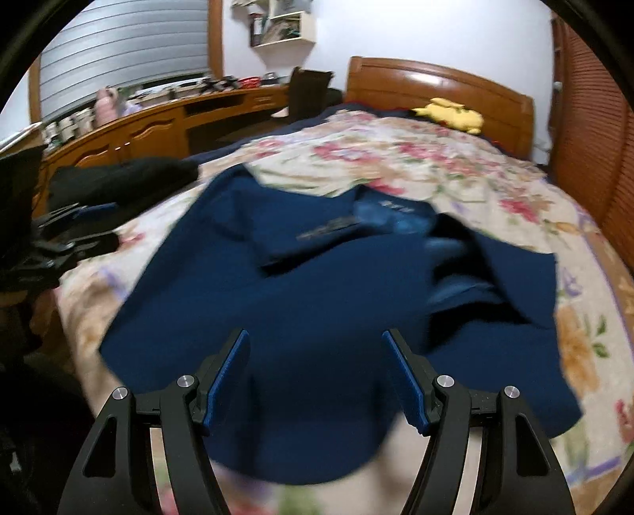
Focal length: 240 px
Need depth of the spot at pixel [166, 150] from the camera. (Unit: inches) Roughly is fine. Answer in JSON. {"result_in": 39}
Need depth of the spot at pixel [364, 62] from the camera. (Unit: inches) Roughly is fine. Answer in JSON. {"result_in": 53}
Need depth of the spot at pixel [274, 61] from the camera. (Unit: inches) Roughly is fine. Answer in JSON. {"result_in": 64}
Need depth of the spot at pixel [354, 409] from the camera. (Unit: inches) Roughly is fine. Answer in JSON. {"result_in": 4}
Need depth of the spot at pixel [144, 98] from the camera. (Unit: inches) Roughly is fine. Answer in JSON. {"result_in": 40}
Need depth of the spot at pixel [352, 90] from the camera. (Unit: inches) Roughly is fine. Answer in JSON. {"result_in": 59}
